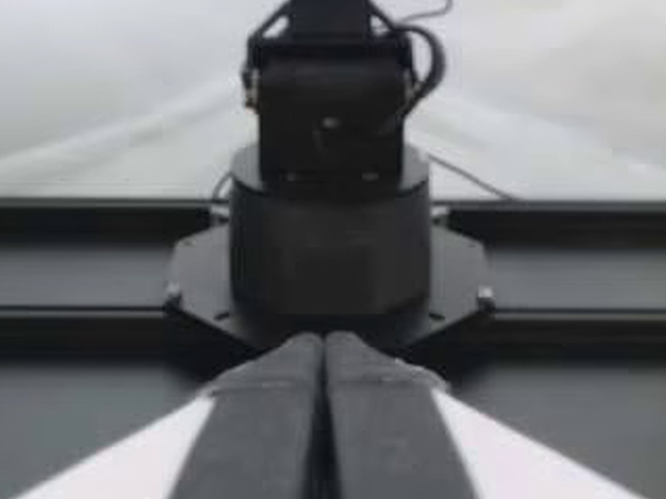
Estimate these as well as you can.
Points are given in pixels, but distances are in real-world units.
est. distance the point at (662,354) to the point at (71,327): 13.6in
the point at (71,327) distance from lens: 30.6in
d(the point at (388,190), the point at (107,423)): 7.7in
